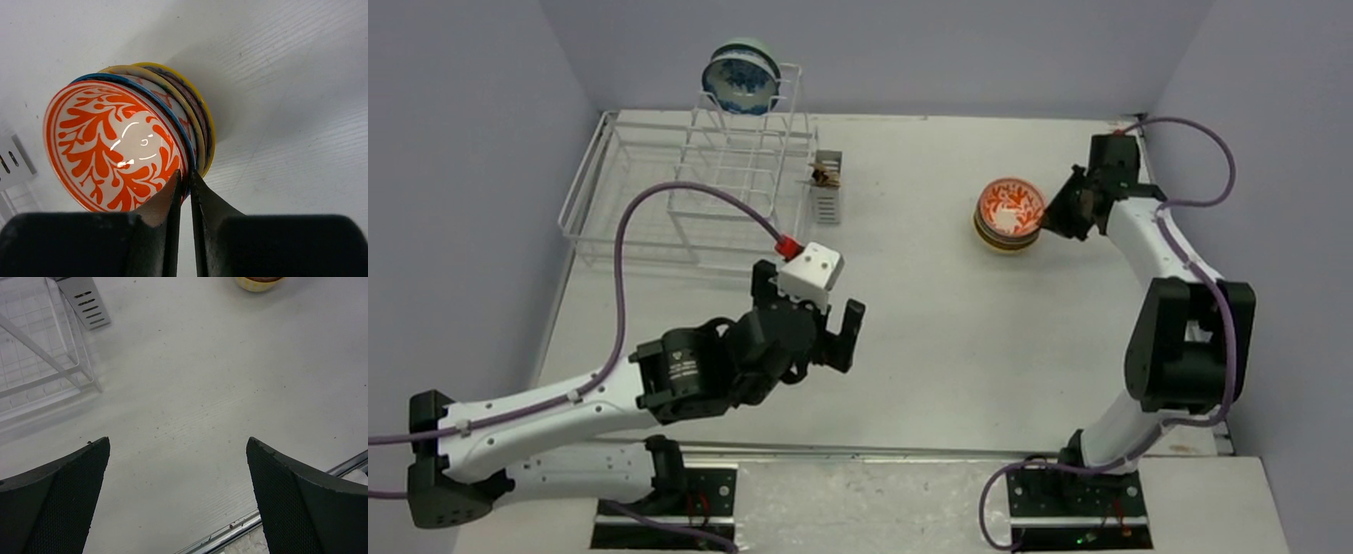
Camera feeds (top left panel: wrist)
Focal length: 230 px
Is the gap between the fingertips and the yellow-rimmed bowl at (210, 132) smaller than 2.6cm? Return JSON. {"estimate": false}
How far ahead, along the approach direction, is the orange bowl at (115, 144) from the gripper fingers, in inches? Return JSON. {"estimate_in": 1.7}
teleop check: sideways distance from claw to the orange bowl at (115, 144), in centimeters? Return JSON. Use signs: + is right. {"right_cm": -6.2}
